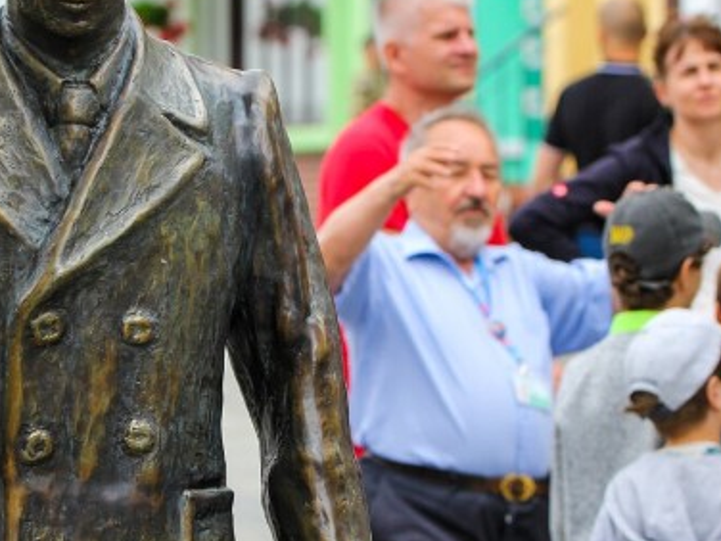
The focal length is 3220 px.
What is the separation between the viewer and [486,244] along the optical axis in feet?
22.7

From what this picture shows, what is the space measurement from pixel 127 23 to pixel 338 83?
798 inches

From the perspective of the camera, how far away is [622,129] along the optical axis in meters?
10.6

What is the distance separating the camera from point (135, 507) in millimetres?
4185

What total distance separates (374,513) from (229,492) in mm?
2406

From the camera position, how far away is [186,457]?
423 centimetres

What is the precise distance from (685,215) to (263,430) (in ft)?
8.07

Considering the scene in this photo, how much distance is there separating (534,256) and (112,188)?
2.98 metres

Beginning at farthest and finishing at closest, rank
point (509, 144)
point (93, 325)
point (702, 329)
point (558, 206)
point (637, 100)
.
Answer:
1. point (509, 144)
2. point (637, 100)
3. point (558, 206)
4. point (702, 329)
5. point (93, 325)

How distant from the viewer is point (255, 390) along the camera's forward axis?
4.48m

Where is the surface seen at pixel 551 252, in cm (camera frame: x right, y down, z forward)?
(49, -5, 824)

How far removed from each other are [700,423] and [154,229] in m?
2.41

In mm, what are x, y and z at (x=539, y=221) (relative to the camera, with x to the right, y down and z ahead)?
(456, -125, 8231)

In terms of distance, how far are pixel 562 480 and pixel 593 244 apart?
65.9 inches

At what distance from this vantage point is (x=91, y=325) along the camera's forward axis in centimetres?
417

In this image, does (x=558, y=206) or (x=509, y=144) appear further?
(x=509, y=144)

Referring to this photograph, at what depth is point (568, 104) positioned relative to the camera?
1090 cm

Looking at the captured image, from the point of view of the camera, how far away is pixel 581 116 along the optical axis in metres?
10.8

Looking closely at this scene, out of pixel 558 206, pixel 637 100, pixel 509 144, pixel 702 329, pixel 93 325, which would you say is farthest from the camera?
pixel 509 144

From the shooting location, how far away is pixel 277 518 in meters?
4.46

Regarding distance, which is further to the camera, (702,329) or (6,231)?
(702,329)

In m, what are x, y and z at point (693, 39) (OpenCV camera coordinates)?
(0.82, -0.57, 8.01)

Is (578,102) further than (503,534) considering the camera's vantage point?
Yes
